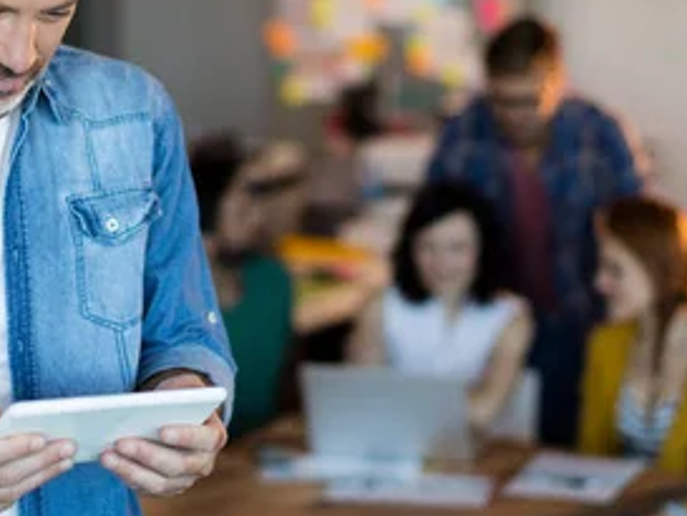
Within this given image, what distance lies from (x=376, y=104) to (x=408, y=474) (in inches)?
223

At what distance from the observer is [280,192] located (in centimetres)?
661

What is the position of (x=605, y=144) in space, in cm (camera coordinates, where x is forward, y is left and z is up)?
(516, -69, 30)

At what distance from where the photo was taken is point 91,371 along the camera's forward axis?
1.94 metres

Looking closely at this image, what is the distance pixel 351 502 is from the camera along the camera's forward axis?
11.3ft

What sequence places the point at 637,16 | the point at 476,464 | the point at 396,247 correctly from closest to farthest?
the point at 476,464, the point at 396,247, the point at 637,16

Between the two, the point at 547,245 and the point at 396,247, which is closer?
the point at 396,247

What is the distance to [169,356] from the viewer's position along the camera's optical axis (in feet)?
6.59

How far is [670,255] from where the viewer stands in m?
4.01

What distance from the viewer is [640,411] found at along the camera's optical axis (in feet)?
12.9

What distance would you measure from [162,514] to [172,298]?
1337mm

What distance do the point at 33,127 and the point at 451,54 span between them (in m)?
8.59

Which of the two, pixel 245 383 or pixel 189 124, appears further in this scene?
pixel 189 124

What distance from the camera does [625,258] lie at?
4.03 metres

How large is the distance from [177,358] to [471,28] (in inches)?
336

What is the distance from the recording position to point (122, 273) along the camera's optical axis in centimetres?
196

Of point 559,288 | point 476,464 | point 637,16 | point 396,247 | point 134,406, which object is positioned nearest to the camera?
point 134,406

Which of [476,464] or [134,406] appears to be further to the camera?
[476,464]

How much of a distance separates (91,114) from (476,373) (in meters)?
2.37

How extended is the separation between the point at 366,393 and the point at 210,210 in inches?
44.4

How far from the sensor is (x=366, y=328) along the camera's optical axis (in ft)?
14.4

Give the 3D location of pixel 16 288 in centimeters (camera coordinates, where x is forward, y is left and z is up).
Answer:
(191, 32, -3)

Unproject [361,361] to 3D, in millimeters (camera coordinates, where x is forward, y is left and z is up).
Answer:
(4352, -39, -229)
